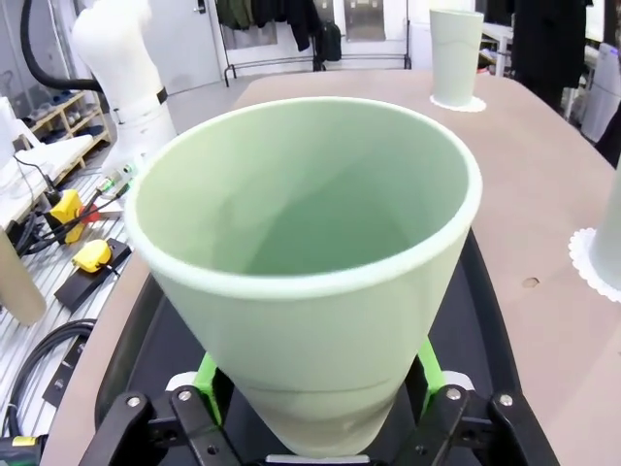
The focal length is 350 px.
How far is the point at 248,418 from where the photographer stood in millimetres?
191

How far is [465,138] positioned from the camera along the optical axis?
42.4 cm

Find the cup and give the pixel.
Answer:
(310, 273)

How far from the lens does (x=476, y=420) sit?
0.085 m

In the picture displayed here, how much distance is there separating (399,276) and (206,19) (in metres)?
4.258

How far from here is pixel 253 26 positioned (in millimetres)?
3329

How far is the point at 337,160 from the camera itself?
4.48 inches

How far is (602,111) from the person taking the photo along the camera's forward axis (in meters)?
1.913

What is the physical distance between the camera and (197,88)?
3837 mm

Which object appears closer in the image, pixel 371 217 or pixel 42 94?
pixel 371 217

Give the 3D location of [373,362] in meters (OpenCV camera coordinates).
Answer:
(0.014, 0.027, 0.078)

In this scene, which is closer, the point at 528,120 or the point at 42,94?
the point at 528,120

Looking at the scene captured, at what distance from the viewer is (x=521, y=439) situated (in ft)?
0.230

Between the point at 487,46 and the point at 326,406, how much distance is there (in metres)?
3.532

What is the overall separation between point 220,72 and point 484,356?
4.248 metres

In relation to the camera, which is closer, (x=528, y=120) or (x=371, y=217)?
(x=371, y=217)

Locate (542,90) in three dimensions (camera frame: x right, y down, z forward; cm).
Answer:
(134.7, -89.1, 160.4)

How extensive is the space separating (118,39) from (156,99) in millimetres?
150
